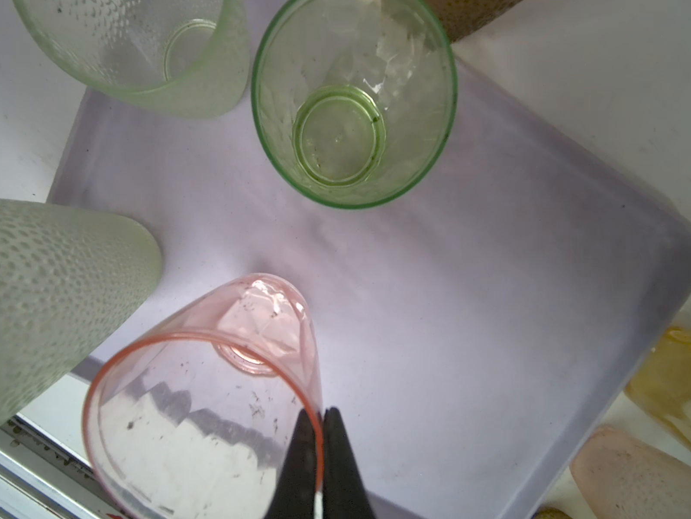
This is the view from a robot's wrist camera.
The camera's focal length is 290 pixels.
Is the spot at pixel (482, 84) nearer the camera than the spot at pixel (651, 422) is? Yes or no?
Yes.
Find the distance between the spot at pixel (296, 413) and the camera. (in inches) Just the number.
4.8
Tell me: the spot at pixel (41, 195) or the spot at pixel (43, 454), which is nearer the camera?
spot at pixel (41, 195)
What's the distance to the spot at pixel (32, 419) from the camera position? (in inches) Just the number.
7.5
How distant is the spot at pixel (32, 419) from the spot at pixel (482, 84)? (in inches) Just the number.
14.5
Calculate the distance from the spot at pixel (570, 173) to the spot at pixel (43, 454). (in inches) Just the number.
16.7
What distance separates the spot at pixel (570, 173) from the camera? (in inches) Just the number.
7.8
